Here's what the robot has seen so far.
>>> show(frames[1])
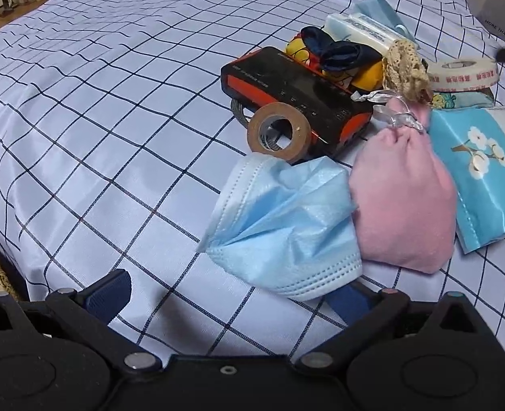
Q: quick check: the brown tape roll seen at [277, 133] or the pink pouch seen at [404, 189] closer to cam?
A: The pink pouch.
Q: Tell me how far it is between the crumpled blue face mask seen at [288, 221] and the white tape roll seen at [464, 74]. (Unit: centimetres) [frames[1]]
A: About 22.9 centimetres.
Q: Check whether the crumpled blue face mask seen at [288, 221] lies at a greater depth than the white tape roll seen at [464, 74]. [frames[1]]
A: No.
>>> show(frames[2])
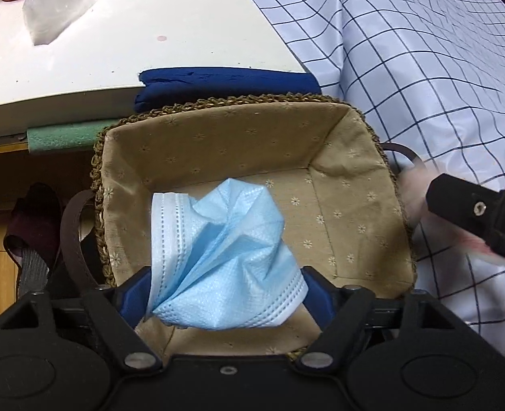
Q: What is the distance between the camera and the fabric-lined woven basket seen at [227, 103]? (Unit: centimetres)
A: About 22.6 centimetres.
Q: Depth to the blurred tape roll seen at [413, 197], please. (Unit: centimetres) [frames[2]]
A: About 24.1 centimetres.
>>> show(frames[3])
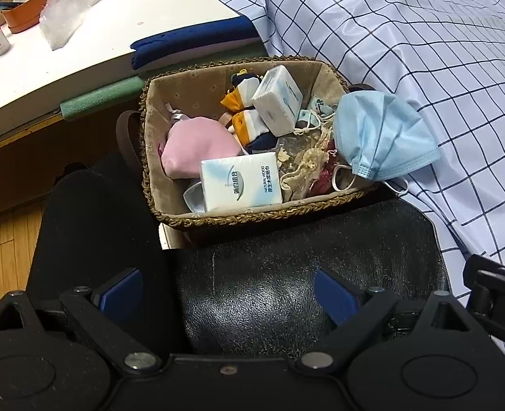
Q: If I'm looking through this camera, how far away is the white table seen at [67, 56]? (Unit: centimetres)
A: About 37.0 centimetres.
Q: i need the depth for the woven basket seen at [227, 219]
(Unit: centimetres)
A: About 25.4 centimetres.
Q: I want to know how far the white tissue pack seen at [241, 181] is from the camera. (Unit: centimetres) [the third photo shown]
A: About 28.0 centimetres.
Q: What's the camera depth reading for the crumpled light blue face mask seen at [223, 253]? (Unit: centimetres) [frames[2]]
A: About 12.3 centimetres.
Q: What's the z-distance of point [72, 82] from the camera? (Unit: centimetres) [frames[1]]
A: About 25.1 centimetres.
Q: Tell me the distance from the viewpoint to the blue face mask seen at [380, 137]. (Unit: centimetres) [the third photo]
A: About 24.3 centimetres.
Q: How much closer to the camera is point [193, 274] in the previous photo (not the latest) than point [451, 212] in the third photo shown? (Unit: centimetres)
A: 12.4 centimetres.
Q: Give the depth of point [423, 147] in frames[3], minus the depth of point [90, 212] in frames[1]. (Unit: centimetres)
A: 4.7 centimetres.
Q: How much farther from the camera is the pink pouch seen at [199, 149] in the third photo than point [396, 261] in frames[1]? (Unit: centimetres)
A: 13.2 centimetres.
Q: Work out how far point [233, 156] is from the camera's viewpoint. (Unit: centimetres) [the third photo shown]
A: About 30.8 centimetres.
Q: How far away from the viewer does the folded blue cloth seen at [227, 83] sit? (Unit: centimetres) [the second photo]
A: About 27.4 centimetres.
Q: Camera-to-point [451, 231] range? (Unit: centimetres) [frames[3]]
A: About 22.0 centimetres.
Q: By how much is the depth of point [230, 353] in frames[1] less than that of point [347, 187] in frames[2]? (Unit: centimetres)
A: 12.4 centimetres.
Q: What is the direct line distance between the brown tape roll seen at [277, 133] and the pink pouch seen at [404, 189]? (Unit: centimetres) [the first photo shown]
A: About 10.4 centimetres.
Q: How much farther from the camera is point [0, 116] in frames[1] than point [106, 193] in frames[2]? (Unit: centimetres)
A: 4.1 centimetres.
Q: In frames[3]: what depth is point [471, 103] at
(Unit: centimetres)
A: About 25.0 centimetres.
